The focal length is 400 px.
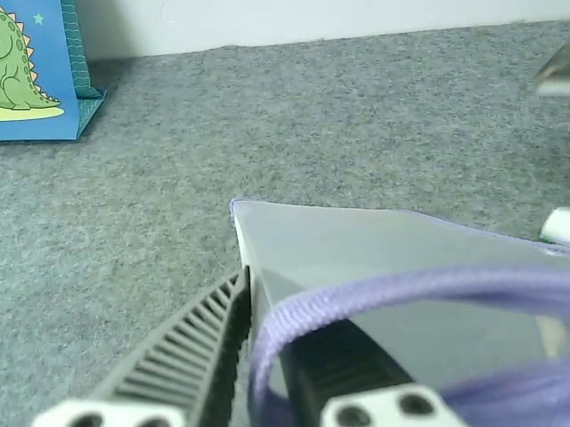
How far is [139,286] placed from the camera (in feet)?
0.95

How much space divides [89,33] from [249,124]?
0.24m

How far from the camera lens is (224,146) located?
0.37 meters

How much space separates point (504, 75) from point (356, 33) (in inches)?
6.47

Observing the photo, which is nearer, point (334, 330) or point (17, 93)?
point (334, 330)

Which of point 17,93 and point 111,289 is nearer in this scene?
point 111,289

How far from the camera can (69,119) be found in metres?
0.39

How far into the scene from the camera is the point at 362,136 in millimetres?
362

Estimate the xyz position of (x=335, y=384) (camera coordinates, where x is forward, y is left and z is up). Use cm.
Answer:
(8.4, -1.1, -3.6)

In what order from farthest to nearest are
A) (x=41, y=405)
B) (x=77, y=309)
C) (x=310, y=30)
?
(x=310, y=30), (x=77, y=309), (x=41, y=405)

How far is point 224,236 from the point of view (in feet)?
1.02

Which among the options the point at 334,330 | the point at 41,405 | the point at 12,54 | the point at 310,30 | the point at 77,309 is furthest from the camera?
the point at 310,30

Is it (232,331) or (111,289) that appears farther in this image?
(111,289)

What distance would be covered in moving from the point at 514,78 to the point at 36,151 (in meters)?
0.47

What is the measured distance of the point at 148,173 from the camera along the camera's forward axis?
0.36 m

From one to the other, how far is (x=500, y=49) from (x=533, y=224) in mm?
227

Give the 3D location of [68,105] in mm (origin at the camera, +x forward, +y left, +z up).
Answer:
(384, 204, 103)

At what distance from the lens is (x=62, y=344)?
0.27 m

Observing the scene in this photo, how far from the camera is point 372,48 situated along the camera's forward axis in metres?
0.45

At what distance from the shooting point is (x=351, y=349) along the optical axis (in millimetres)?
95

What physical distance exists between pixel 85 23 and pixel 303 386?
49.8 centimetres

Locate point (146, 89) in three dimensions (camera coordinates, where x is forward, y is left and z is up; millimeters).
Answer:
(441, 149, 136)

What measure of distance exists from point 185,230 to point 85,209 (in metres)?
0.10
